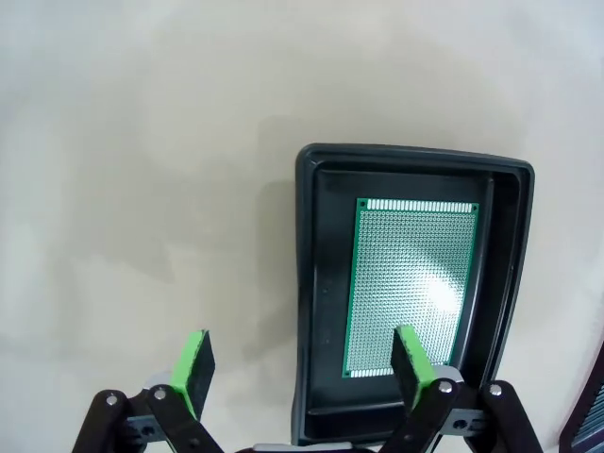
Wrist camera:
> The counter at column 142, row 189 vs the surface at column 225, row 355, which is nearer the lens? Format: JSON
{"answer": "counter at column 142, row 189"}
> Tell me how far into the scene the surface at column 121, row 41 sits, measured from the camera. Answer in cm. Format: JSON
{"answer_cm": 15.8}
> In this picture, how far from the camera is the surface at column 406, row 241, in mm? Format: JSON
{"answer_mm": 196}
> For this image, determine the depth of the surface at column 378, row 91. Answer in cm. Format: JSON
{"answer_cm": 17.6}
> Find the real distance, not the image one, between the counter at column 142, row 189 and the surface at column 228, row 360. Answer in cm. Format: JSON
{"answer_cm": 12.1}
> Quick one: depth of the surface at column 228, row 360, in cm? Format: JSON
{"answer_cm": 20.7}
